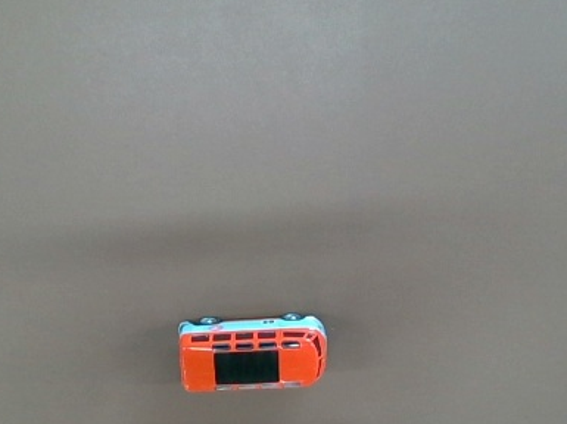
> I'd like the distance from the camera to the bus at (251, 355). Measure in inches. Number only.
17.3
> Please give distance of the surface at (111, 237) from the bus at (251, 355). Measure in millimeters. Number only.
151
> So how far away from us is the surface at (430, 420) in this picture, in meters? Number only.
0.513
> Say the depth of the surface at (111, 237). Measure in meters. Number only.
0.466
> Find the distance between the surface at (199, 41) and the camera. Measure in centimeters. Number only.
44.6
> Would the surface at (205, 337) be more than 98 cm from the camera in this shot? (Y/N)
N
